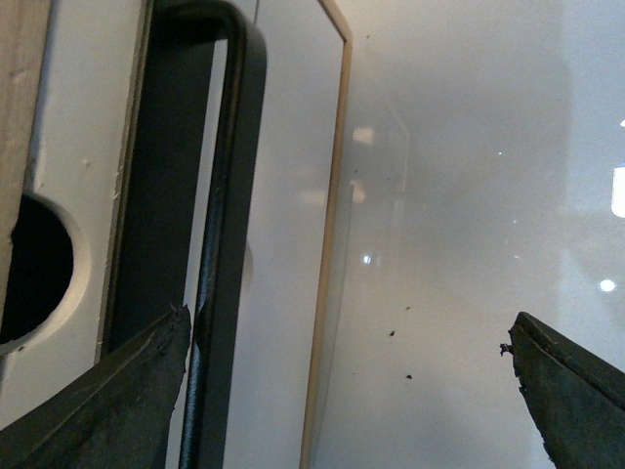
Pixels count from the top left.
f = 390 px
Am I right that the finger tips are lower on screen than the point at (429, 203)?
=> yes
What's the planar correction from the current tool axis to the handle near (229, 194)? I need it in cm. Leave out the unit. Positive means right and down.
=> [-3.1, -2.6]
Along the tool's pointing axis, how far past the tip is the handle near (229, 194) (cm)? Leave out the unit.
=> 2.2
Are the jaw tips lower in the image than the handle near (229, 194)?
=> yes
